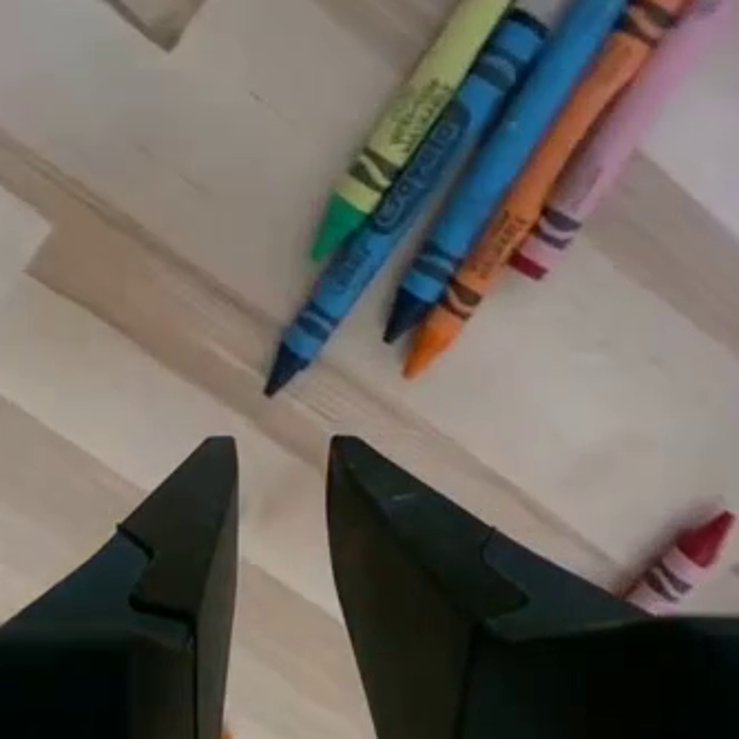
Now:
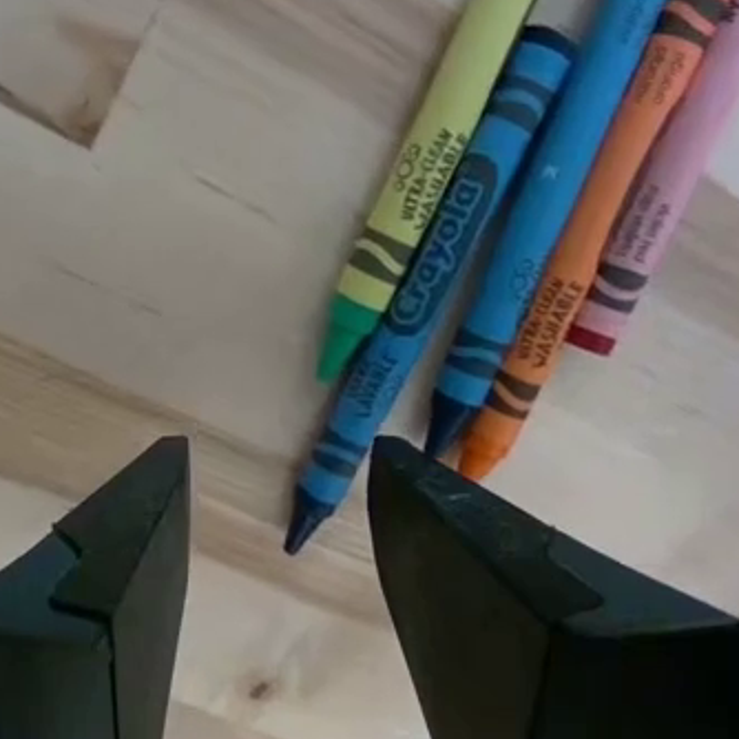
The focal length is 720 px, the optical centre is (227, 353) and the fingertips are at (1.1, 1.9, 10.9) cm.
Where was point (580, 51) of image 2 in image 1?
[551, 35]
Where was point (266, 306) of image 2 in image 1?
[281, 195]
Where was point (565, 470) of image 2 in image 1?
[492, 372]
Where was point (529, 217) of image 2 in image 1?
[492, 159]
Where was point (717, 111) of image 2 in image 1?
[656, 99]
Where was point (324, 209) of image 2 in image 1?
[336, 126]
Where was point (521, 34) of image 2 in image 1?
[507, 13]
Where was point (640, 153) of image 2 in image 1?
[587, 123]
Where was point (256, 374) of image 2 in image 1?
[264, 247]
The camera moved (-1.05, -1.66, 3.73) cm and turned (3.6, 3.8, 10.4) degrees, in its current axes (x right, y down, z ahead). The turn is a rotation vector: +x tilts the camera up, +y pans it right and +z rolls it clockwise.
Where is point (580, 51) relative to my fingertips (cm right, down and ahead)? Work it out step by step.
Match in image 1: (551, 35)
Lens distortion: small
Corrected for the turn = (551, 35) rotated by (-3.6, -3.8, -10.4) degrees = (433, 48)
Shift in x = 433 - 580 = -147 px
Pixels from centre = 433 - 227 = 206 px
Depth = (focal length * move right - pixels from centre * move ahead) / shift = (720 * (-1.05) - 206 * 3.73) / (-147) = (-756 - 768.38) / (-147) = -1524.38 / (-147) = 10.4 cm
Right of the camera = (x - centre x) * depth / focal length = (580 - 227) * 10.4 / 720 = 5.1 cm
Down from the camera = (y - centre y) * depth / focal length = (51 - 353) * 10.4 / 720 = -4.4 cm
From the fingertips = (right, down, depth) - fingertips = (5.1, -4.4, 10.4) - (1.1, 1.9, 10.9) = (4.0, -6.3, -0.5) cm
Between the fingers? no
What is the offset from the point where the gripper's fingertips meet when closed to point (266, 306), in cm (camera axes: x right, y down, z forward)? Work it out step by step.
Match in image 1: (281, 195)
Lens distortion: small
Corrected for the turn = (281, 195) rotated by (-3.6, -3.8, -10.4) degrees = (208, 239)
Shift in y = 239 - 306 = -67 px
Pixels from centre = 239 - 353 = -114 px
Depth = (focal length * move down - pixels from centre * move ahead) / shift = (720 * (-1.66) - (-114) * 3.73) / (-67) = (-1195.2 - (-425.22)) / (-67) = -769.98 / (-67) = 11.5 cm
Right of the camera = (x - centre x) * depth / focal length = (266 - 227) * 11.5 / 720 = 0.6 cm
Down from the camera = (y - centre y) * depth / focal length = (306 - 353) * 11.5 / 720 = -0.8 cm
From the fingertips = (right, down, depth) - fingertips = (0.6, -0.8, 11.5) - (1.1, 1.9, 10.9) = (-0.5, -2.7, 0.6) cm
Between the fingers? no
